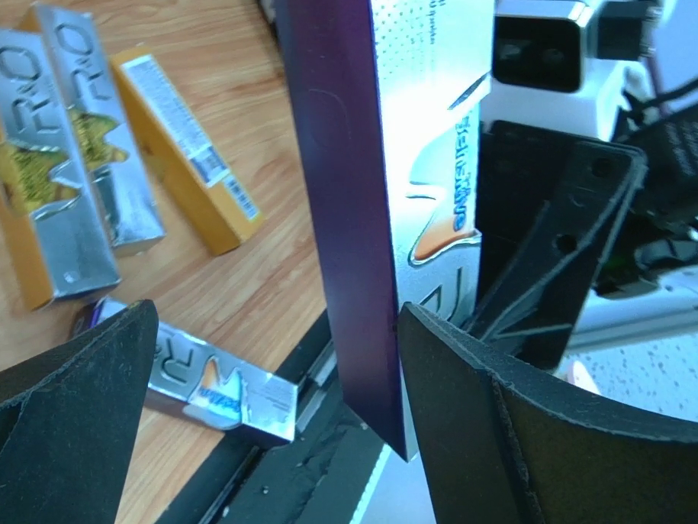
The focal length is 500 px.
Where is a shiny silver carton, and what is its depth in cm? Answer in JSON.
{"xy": [64, 26], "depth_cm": 36.2}
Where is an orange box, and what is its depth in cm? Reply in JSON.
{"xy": [213, 200], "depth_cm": 41.9}
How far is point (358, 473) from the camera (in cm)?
48.8
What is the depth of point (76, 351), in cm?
10.1
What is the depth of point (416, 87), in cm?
12.6
